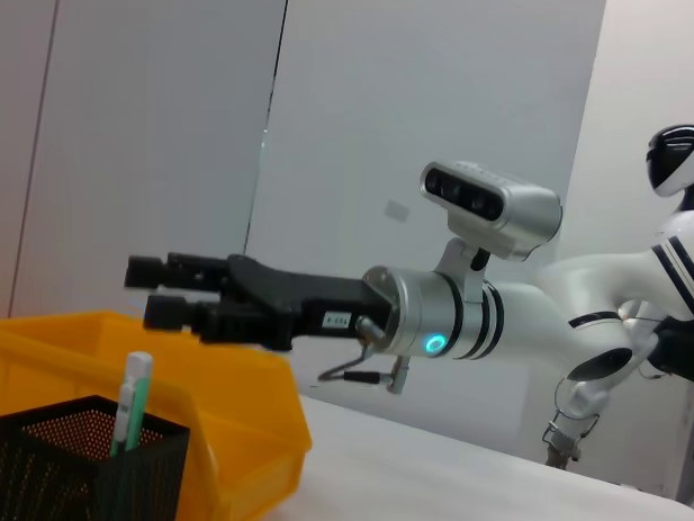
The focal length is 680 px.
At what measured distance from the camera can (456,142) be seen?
882 mm

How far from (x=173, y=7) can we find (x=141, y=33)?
0.061 metres

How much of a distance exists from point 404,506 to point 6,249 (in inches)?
15.72

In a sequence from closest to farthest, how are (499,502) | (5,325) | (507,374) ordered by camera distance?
(5,325) → (499,502) → (507,374)

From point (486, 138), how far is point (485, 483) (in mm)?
418

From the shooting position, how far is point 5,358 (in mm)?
479

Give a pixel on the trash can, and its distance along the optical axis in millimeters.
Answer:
(244, 407), 556 millimeters

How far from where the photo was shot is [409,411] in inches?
35.37

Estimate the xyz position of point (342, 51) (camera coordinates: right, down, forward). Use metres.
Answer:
(-0.006, -0.278, 0.914)

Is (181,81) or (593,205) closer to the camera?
(181,81)

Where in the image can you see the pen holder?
(52, 464)

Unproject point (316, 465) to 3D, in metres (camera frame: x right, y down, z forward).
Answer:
(-0.030, 0.201, 0.673)

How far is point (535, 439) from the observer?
2.561m

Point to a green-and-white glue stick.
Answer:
[132, 401]

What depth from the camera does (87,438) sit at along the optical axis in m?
0.406

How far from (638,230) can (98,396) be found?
2466mm

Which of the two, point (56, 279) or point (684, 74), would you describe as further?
point (684, 74)

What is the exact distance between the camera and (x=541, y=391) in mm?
2551

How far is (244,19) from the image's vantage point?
83.1 cm

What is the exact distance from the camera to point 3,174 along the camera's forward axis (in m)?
0.529
